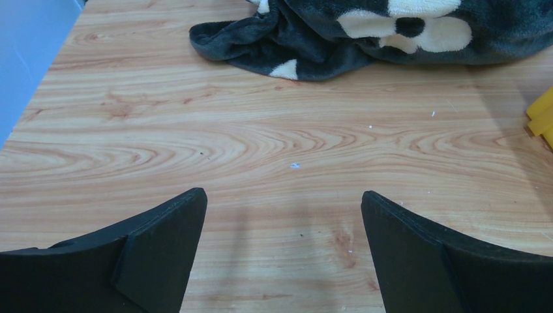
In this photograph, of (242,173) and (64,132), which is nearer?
(242,173)

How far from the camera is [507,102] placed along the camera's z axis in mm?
273

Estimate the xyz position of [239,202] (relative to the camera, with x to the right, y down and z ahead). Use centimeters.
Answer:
(-3.5, 3.5, 23.1)

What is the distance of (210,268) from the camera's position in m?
0.206

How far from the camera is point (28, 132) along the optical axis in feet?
0.918

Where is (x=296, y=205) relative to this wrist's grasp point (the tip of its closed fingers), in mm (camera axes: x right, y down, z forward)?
(13, 18, 79)

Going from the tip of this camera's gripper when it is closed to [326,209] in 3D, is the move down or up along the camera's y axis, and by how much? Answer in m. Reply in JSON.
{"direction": "down", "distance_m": 0.022}

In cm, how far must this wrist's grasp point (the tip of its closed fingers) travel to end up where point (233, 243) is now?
8.8

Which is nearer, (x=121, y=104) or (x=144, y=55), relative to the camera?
(x=121, y=104)

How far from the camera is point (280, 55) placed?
0.971 feet

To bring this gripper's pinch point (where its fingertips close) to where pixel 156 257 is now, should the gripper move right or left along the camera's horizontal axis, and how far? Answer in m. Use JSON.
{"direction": "left", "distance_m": 0.044}

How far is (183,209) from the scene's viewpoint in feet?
0.419

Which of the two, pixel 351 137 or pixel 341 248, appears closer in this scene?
pixel 341 248

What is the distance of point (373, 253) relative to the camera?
130mm

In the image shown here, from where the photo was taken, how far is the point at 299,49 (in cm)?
28.4

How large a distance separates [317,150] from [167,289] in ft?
0.568

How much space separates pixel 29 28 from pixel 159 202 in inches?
12.01

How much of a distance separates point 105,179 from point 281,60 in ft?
0.668

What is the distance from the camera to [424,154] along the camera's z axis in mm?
246

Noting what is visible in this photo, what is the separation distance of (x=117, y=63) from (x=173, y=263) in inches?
11.76

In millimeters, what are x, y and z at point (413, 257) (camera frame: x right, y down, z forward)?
(43, 32, 91)

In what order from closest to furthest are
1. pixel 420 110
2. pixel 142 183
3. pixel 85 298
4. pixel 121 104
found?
pixel 85 298, pixel 142 183, pixel 420 110, pixel 121 104

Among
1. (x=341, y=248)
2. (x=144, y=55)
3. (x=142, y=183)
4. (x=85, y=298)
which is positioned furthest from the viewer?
(x=144, y=55)

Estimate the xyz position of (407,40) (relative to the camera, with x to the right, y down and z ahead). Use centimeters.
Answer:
(10.8, -10.2, 23.8)

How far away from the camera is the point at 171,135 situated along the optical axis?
0.886 feet

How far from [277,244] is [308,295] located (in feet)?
0.134

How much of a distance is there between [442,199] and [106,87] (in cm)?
35.1
